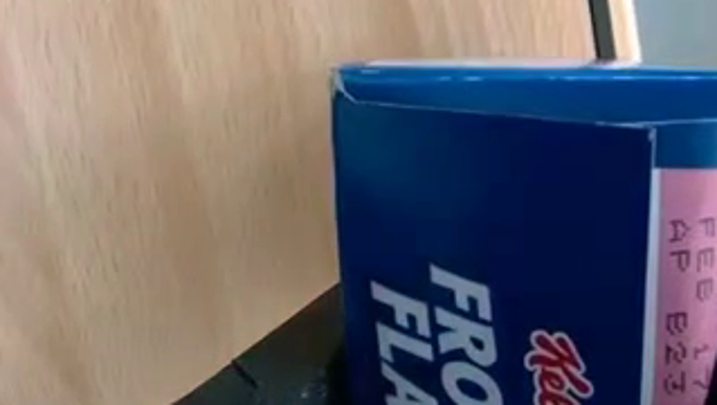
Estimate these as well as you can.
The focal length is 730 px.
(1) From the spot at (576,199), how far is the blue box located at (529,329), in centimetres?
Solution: 1.4 centimetres
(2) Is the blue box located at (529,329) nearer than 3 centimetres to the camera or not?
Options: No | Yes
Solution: No
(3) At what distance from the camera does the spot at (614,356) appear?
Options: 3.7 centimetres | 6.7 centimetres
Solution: 6.7 centimetres
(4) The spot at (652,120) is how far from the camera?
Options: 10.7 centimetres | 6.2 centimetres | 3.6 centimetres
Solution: 6.2 centimetres
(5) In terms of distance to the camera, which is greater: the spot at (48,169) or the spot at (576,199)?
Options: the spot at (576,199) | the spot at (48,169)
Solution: the spot at (48,169)
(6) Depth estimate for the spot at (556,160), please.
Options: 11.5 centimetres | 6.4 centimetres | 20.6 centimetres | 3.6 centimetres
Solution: 6.4 centimetres
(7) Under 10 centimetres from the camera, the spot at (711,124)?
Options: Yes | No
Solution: Yes
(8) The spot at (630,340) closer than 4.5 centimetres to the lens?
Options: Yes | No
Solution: No
